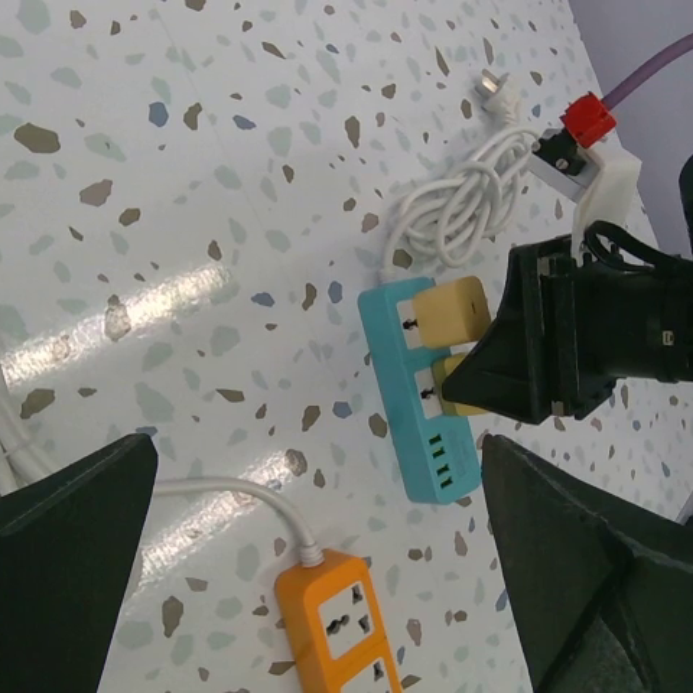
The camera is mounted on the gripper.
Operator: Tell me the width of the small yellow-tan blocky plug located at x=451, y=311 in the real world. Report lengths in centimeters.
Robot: ~4.7 cm
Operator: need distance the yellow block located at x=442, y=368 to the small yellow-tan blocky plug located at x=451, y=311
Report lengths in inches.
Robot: ~1.7 in
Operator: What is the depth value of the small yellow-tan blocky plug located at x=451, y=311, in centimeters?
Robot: ~36.8 cm
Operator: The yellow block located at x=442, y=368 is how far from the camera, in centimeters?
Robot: ~38.8 cm
